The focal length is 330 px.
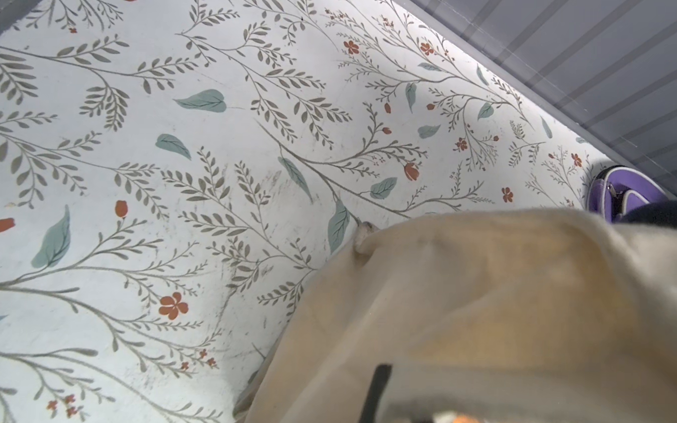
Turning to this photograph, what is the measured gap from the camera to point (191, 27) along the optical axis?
27.8 centimetres

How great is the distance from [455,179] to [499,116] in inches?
4.52

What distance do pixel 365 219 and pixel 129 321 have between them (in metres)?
0.162

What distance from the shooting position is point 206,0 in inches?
11.36

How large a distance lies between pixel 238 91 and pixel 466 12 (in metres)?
0.292

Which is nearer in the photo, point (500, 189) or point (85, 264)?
point (85, 264)

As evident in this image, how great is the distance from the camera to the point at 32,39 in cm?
24.3

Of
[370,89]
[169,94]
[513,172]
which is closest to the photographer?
[169,94]

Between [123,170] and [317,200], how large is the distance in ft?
0.409

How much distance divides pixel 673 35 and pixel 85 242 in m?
0.550

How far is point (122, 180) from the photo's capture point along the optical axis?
236mm

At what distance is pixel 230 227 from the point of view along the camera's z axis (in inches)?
9.70

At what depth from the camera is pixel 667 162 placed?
433 millimetres

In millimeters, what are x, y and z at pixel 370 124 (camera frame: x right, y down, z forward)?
(32, -76, 307)

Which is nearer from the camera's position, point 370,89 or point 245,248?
point 245,248

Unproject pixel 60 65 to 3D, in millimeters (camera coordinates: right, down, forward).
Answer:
(-175, -89, 243)

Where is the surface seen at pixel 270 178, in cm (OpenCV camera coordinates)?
(-4.9, -2.4, 26.4)

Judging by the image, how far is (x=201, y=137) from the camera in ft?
0.844

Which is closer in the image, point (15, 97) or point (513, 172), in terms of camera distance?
point (15, 97)

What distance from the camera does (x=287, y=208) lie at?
262 millimetres

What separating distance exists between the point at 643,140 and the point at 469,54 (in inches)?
11.89

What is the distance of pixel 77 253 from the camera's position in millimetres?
220

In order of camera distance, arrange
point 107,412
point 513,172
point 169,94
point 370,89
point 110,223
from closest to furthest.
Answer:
point 107,412 → point 110,223 → point 169,94 → point 370,89 → point 513,172
